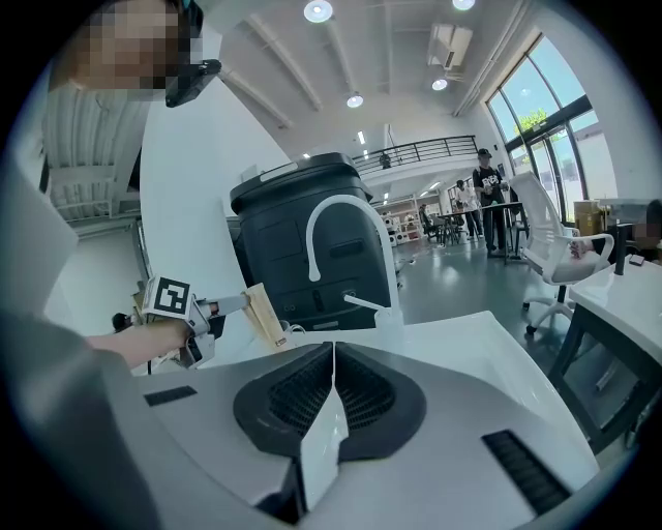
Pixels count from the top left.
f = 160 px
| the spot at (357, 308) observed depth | 22.0 inches |
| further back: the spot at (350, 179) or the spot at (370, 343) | the spot at (350, 179) |
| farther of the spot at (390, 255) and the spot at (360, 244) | the spot at (360, 244) |
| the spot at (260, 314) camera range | 13.6 inches |
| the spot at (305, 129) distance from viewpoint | 171.0 inches |
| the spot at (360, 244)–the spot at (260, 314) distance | 14.7 inches |
